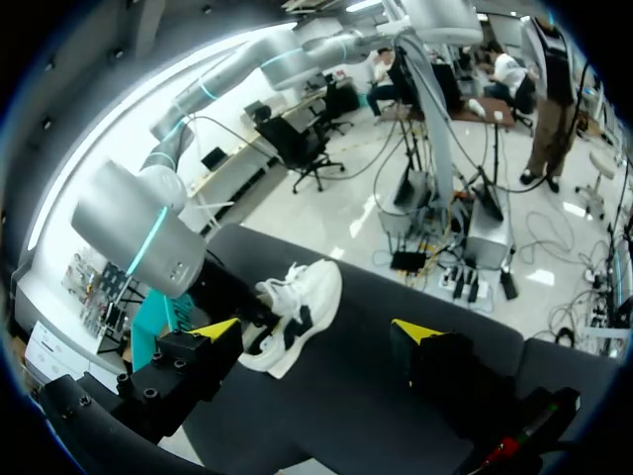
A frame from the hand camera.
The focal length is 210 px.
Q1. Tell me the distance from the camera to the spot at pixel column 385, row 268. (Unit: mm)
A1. I'd say 1170 mm.

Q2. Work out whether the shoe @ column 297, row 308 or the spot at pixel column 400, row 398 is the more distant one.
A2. the shoe @ column 297, row 308

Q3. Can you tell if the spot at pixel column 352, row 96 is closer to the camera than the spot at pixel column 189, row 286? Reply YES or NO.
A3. NO

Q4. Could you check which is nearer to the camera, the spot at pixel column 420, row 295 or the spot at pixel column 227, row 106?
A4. Going with the spot at pixel column 420, row 295.

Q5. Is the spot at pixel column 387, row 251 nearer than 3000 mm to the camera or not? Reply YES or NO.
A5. YES

